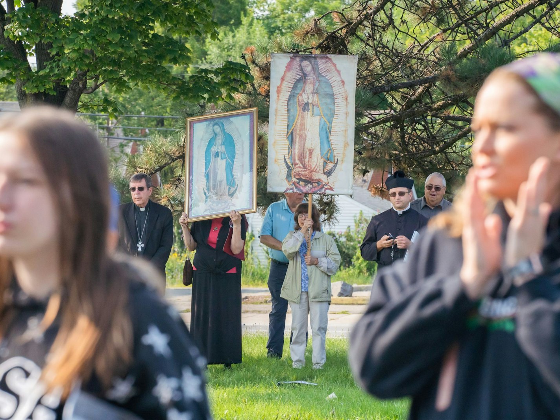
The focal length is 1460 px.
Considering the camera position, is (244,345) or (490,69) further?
(244,345)

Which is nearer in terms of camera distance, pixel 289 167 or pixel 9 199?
pixel 9 199

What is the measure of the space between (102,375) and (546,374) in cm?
82

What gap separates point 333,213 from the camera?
18.9 m

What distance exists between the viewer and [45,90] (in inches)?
667

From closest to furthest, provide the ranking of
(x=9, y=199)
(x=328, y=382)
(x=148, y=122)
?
1. (x=9, y=199)
2. (x=328, y=382)
3. (x=148, y=122)

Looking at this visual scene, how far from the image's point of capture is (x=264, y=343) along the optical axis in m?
18.7

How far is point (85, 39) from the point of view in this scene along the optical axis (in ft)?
51.5

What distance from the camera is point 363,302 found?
1197 inches

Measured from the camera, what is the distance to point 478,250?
9.05 ft

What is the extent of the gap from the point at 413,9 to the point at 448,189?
235 cm

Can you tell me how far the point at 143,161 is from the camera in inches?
701

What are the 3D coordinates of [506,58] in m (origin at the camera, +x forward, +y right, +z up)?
(13.69, 2.12, 1.41)

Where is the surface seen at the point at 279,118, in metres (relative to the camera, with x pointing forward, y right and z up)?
(14.75, -0.01, 0.93)

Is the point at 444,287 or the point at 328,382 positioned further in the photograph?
the point at 328,382

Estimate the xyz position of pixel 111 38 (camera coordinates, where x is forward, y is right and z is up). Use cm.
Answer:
(1592, -183, 186)

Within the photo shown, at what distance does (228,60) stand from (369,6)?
1889 mm

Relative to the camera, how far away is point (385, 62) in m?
17.7

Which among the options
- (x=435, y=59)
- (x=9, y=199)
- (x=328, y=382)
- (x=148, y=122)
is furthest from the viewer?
(x=148, y=122)

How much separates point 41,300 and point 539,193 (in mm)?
1005

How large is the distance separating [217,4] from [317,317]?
58.6 metres

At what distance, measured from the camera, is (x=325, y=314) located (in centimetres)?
1527

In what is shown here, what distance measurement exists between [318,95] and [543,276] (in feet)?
39.3
